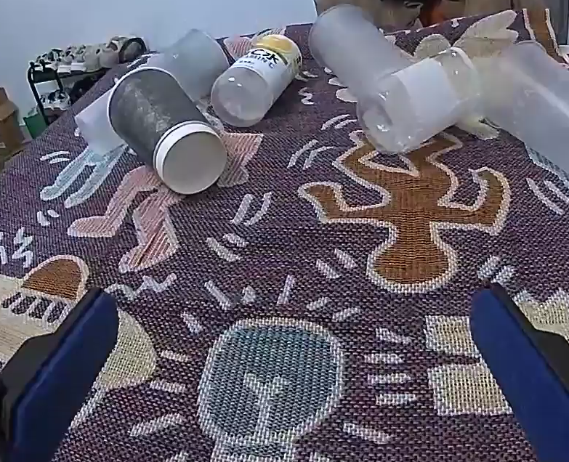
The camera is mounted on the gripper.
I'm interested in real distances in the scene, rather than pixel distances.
How far apart, point to point, are point column 547, row 435 and point column 321, row 49?
489 mm
Measure how far point column 517, row 458 and point column 20, row 365 are from each other.
207 mm
From where this photo was taken, how far away is point column 20, row 365?
77 mm
